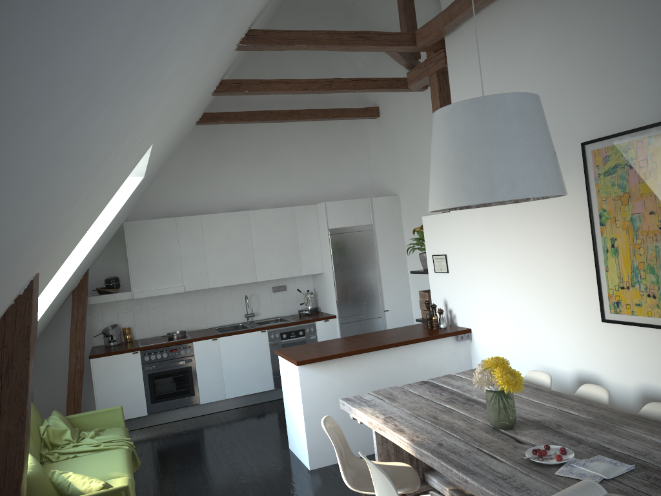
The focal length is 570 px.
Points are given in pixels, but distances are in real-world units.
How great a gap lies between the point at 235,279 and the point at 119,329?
1.52 metres

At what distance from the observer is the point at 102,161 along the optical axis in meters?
2.13

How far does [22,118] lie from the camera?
96cm

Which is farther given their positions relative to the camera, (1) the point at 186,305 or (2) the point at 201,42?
(1) the point at 186,305

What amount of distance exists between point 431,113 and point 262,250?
2.66 metres

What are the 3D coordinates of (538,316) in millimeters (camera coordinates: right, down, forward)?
(1584, 525, 4368)

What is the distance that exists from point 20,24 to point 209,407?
21.3 ft

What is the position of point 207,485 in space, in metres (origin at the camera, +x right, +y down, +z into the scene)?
(-1.00, 1.93, 4.65)

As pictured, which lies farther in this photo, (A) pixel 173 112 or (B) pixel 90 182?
(A) pixel 173 112

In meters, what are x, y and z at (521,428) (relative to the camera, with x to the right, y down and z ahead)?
(0.98, 0.93, 2.96)

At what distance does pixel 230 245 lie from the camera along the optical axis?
712 centimetres

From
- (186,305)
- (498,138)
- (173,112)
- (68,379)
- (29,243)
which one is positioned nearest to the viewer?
(29,243)

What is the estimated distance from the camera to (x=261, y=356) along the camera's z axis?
6926mm

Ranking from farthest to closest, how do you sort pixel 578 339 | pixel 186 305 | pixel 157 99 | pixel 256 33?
pixel 186 305, pixel 256 33, pixel 578 339, pixel 157 99

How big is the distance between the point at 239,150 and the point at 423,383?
15.3ft

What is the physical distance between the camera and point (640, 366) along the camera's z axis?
3538 millimetres

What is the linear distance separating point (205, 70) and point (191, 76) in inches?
22.9

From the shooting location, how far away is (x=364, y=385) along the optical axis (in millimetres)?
4913

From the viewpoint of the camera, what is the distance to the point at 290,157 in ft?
25.9

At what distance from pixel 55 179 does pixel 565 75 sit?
341 cm

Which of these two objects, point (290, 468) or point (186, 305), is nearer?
point (290, 468)

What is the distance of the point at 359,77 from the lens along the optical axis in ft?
27.2

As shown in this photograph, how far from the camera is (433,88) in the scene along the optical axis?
5.44 m
